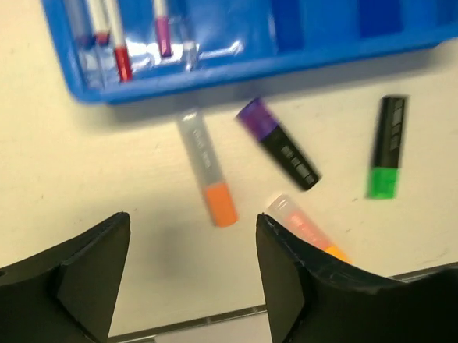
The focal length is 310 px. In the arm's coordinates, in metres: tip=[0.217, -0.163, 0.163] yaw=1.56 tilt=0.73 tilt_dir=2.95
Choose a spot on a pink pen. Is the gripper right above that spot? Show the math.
Pink pen: pixel (160, 8)
Going straight down, the gripper lands at: (174, 176)
Gap right in the picture ~ -0.010 m
Gap up in the picture ~ 0.150 m
Picture right, in the arm's axes = (cos(yaw), sin(yaw)) = (cos(1.56), sin(1.56)) = (0.011, 1.000)
Picture up, in the arm's axes = (-sin(yaw), cos(yaw)) = (-1.000, 0.011)
Move = gap right * picture right + gap up * picture up = -0.010 * (0.011, 1.000) + 0.150 * (-1.000, 0.011) = (-0.150, -0.008) m
New position = tip + move = (0.217, -0.163) + (-0.150, -0.008) = (0.067, -0.171) m
Length of the move = sqrt((-0.150)**2 + (-0.008)**2) = 0.150 m
Lined up (within 0.02 m)? 0.150 >= 0.02, so no
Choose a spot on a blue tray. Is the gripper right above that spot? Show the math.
Blue tray: pixel (249, 37)
Going straight down, the gripper lands at: (174, 176)
Gap right in the picture ~ 0.071 m
Gap up in the picture ~ 0.130 m
Picture right, in the arm's axes = (cos(yaw), sin(yaw)) = (cos(1.56), sin(1.56)) = (0.011, 1.000)
Picture up, in the arm's axes = (-sin(yaw), cos(yaw)) = (-1.000, 0.011)
Move = gap right * picture right + gap up * picture up = 0.071 * (0.011, 1.000) + 0.130 * (-1.000, 0.011) = (-0.129, 0.072) m
New position = tip + move = (0.217, -0.163) + (-0.129, 0.072) = (0.088, -0.091) m
Length of the move = sqrt((-0.129)**2 + 0.072**2) = 0.148 m
Lined up (within 0.02 m)? 0.148 >= 0.02, so no
